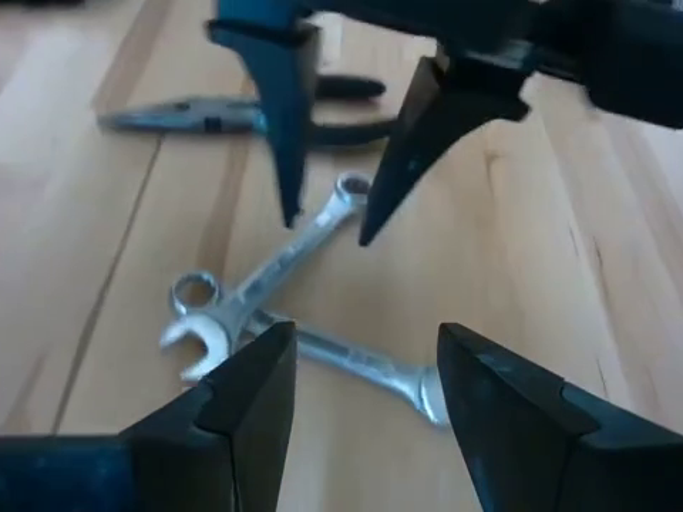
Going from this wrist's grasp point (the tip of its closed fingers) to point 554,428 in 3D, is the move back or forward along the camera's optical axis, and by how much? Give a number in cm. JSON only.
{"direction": "back", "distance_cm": 4.8}

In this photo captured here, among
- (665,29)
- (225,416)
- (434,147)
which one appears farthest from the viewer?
(434,147)

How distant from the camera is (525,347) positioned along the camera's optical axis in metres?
0.201

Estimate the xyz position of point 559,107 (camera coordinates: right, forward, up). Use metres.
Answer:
(0.145, 0.310, 0.099)

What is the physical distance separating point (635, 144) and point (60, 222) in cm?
33.4

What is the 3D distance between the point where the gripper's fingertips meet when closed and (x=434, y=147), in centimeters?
7.7

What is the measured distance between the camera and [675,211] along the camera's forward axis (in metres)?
0.270

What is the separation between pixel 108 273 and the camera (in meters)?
0.187

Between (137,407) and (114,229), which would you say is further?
(114,229)

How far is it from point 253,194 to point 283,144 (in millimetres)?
67

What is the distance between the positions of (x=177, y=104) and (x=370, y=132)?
10.3cm

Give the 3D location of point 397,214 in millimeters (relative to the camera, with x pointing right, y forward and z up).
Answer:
(28, 232, 21)

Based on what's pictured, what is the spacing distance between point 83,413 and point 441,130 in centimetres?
15.5

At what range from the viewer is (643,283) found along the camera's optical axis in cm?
23.4

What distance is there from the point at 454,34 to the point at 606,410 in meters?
0.112

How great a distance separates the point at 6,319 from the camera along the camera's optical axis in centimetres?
16.9

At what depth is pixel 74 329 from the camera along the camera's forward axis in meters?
0.171

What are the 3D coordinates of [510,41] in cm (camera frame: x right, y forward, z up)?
(5.0, 13.9, 6.4)

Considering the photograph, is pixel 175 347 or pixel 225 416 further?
pixel 175 347

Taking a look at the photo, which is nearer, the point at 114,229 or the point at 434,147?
the point at 434,147

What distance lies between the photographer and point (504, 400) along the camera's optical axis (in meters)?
0.075

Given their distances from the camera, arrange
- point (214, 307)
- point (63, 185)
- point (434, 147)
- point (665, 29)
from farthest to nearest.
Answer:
point (63, 185) > point (214, 307) > point (434, 147) > point (665, 29)

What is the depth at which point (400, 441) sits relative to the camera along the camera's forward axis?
0.169 m

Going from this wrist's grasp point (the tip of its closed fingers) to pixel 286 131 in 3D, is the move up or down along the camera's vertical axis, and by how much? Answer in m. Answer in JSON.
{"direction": "up", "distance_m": 0.063}

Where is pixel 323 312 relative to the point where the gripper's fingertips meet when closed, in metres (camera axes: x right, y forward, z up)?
(-0.014, 0.084, -0.003)

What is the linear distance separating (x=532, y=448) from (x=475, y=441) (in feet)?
0.066

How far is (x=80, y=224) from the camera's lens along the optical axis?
197mm
